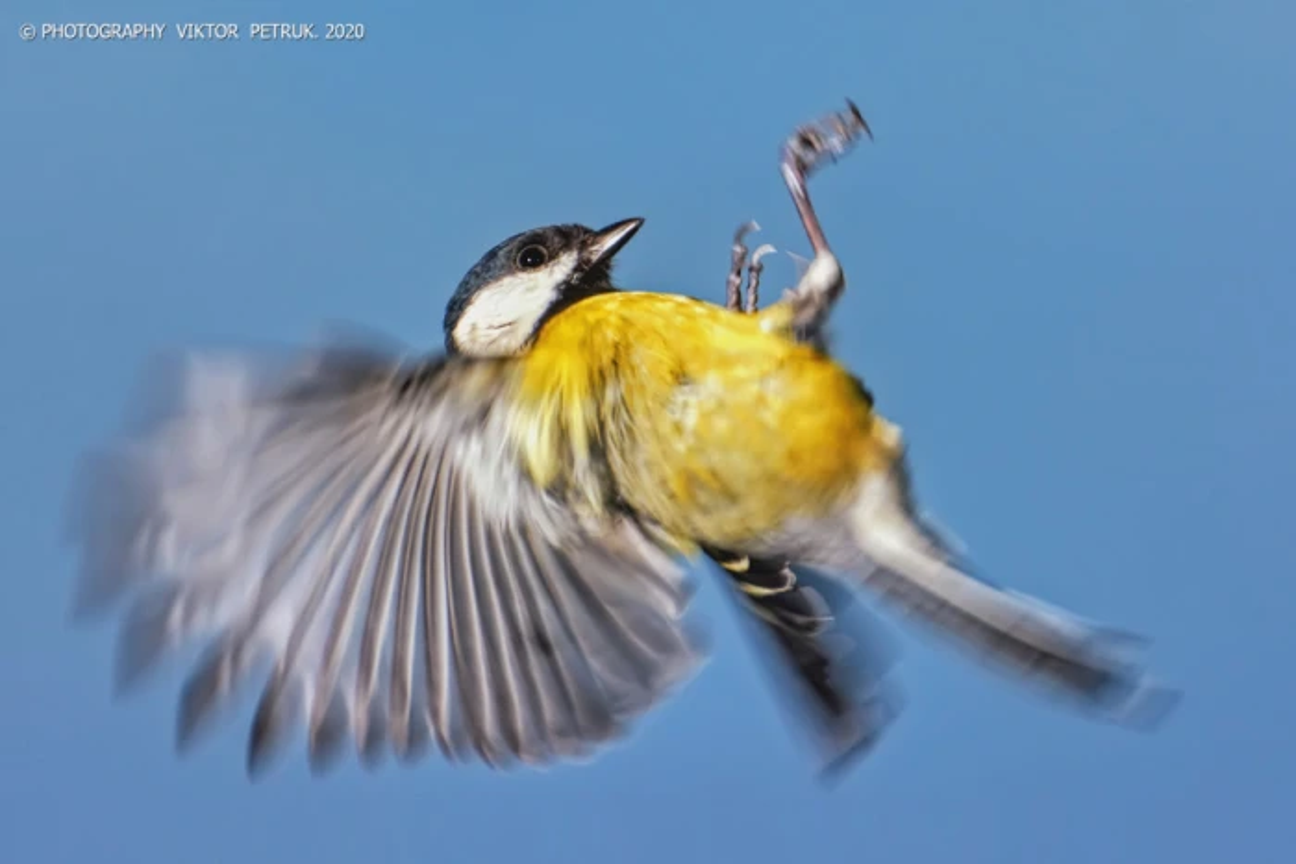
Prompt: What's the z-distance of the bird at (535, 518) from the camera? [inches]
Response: 13 in

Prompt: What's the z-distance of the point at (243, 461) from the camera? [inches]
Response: 12 in

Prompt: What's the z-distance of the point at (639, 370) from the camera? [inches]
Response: 13 in

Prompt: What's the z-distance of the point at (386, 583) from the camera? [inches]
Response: 13 in

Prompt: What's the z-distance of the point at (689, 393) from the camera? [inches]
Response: 12 in

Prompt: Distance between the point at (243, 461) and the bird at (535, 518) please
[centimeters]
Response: 5 cm

